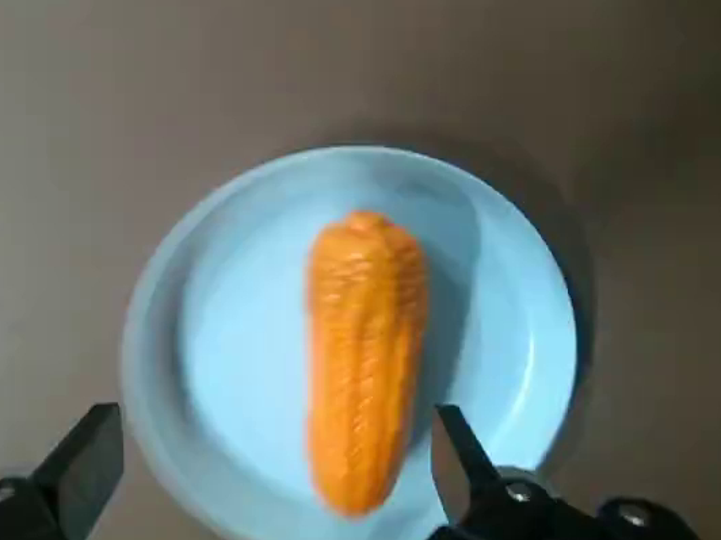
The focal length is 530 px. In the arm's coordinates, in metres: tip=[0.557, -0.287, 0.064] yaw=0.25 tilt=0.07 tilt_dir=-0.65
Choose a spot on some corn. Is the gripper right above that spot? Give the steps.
Corn: at (365, 359)
Where the gripper would land: (282, 330)
Gap right in the picture ~ 0.028 m
Gap up in the picture ~ 0.005 m (as if seen from straight overhead; perspective puts the point's pixel below the landing spot)
Picture right, in the arm's axes = (cos(yaw), sin(yaw)) = (cos(0.25), sin(0.25)) = (0.969, 0.247)
Picture up, in the arm's axes = (-sin(yaw), cos(yaw)) = (-0.247, 0.969)
Move = gap right * picture right + gap up * picture up = 0.028 * (0.969, 0.247) + 0.005 * (-0.247, 0.969) = (0.026, 0.012) m
Target = tip + move = (0.557, -0.287) + (0.026, 0.012) = (0.583, -0.275) m
Length of the move = sqrt(0.026**2 + 0.012**2) = 0.029 m
Lined up (within 0.02 m)? 0.029 >= 0.02, so no
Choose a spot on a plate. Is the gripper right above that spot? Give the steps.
Plate: at (511, 318)
Where the gripper would land: (282, 330)
Gap right in the picture ~ 0.096 m
Gap up in the picture ~ 0.003 m
Picture right, in the arm's axes = (cos(yaw), sin(yaw)) = (cos(0.25), sin(0.25)) = (0.969, 0.247)
Picture up, in the arm's axes = (-sin(yaw), cos(yaw)) = (-0.247, 0.969)
Move = gap right * picture right + gap up * picture up = 0.096 * (0.969, 0.247) + 0.003 * (-0.247, 0.969) = (0.092, 0.027) m
Target = tip + move = (0.557, -0.287) + (0.092, 0.027) = (0.649, -0.260) m
Length of the move = sqrt(0.092**2 + 0.027**2) = 0.096 m
Lined up (within 0.02 m)? 0.096 >= 0.02, so no
